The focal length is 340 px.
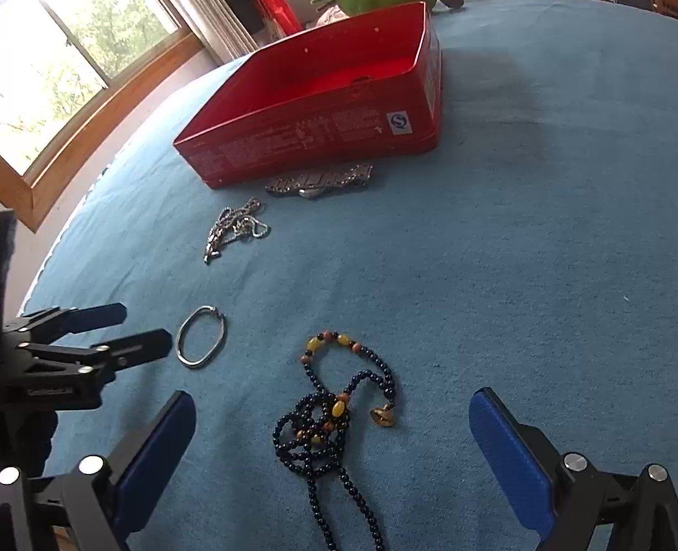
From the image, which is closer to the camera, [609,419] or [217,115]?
[609,419]

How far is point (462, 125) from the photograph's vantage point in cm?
24.6

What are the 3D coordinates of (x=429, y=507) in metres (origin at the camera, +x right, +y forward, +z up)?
(0.041, 0.121, -0.102)

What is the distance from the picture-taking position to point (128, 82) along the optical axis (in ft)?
4.286

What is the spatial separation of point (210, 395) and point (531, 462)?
0.621 ft

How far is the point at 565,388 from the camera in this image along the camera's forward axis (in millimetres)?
125

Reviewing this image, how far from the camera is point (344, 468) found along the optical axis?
0.145 m

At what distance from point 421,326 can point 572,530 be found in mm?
134

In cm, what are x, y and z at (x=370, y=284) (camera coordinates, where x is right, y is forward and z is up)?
(1.8, 19.8, -0.5)

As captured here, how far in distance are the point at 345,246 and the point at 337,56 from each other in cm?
32.3

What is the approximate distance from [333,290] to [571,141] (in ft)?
0.684

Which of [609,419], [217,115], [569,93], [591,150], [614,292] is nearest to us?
[609,419]

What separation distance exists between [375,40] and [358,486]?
18.01 inches

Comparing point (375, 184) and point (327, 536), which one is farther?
point (375, 184)

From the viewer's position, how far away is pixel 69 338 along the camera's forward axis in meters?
0.322

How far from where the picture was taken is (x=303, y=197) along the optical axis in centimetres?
26.7

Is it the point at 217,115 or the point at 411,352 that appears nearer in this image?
the point at 411,352

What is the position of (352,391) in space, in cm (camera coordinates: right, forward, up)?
(0.7, 16.3, -5.8)

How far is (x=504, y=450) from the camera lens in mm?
79

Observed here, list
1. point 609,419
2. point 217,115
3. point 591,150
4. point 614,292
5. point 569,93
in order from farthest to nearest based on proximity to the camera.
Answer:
point 217,115 > point 569,93 > point 591,150 > point 614,292 > point 609,419

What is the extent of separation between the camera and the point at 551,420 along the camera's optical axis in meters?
0.120

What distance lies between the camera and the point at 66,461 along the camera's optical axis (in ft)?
0.720

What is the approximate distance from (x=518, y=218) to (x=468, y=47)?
0.289 metres
